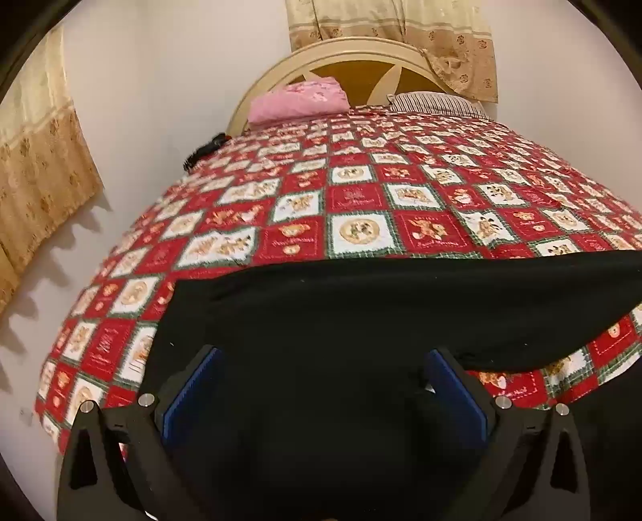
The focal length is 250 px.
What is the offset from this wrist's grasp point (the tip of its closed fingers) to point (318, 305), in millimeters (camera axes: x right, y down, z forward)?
(-4, -10, 82)

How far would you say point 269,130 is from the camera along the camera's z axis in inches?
39.07

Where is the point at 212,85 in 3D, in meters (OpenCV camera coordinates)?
(-0.732, -1.268, 1.133)

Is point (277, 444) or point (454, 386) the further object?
point (277, 444)

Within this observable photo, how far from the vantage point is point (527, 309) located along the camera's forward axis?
17.1 centimetres

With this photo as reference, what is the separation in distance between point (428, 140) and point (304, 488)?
758 mm

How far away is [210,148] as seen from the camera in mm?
1205

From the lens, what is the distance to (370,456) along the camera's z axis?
11.7 cm

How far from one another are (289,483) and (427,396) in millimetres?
104

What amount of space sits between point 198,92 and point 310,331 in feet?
5.928

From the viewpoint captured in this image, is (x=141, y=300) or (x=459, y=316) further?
(x=141, y=300)

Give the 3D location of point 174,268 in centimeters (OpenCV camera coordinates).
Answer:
(-21.4, -1.3, 30.9)

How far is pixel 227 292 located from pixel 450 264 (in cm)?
22.6

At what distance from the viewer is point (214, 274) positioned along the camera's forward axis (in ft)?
0.923

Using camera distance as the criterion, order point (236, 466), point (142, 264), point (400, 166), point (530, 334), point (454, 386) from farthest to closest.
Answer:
point (400, 166), point (142, 264), point (530, 334), point (236, 466), point (454, 386)

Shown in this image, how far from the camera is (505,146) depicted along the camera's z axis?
0.540 m

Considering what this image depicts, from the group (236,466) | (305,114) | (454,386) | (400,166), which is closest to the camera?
(454,386)

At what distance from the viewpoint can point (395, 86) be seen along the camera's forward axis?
3.771ft

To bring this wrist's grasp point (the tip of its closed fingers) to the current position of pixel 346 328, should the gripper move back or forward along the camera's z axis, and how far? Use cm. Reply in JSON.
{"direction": "forward", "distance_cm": 6.4}

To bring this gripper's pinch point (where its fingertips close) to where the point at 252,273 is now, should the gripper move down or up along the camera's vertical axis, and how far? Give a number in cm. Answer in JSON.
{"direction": "up", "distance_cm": 3.8}

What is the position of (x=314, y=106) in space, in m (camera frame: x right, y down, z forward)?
(-0.043, -0.845, 1.009)

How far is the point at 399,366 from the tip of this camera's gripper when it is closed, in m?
0.070

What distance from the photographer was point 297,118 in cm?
104.1

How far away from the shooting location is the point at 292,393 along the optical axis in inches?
6.30

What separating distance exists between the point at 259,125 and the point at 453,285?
126.2cm

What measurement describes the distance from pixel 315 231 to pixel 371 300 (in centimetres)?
13.8

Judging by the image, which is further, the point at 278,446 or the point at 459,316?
the point at 459,316
